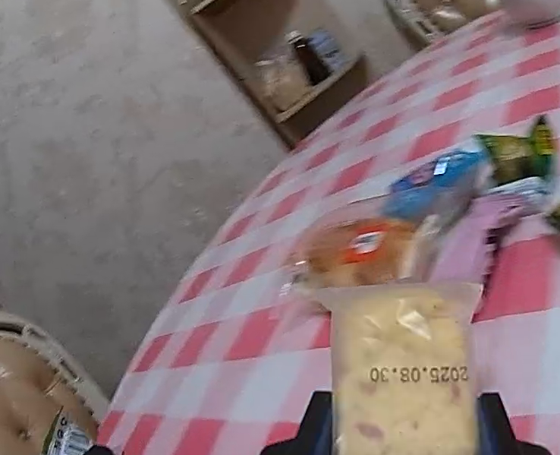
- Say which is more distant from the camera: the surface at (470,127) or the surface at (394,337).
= surface at (470,127)
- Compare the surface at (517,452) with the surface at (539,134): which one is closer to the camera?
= surface at (517,452)
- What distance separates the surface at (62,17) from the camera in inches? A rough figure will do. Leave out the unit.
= 39
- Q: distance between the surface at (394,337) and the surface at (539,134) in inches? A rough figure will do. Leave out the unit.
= 8
